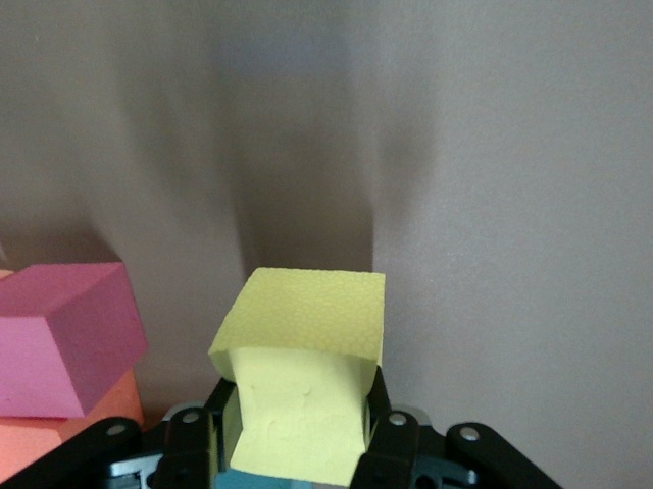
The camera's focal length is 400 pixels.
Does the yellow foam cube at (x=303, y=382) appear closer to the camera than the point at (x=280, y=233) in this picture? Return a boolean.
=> true
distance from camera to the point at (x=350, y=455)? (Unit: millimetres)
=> approx. 142 millimetres
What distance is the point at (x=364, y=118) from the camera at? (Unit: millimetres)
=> approx. 181 millimetres
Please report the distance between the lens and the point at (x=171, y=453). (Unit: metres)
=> approx. 0.093 metres
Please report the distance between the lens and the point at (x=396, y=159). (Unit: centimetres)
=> approx. 18.6 centimetres
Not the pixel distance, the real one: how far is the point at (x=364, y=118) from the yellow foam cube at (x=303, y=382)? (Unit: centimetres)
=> approx. 11.8 centimetres
